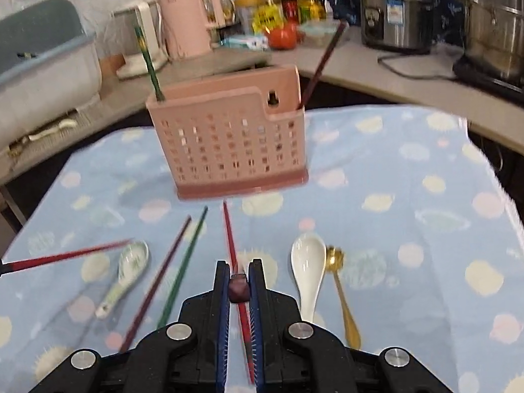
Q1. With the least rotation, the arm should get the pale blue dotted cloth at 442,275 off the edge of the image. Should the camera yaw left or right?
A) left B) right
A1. A) left

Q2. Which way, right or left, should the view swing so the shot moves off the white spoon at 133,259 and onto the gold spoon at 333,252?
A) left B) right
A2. B) right

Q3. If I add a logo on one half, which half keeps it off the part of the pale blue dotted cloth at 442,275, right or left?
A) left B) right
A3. A) left

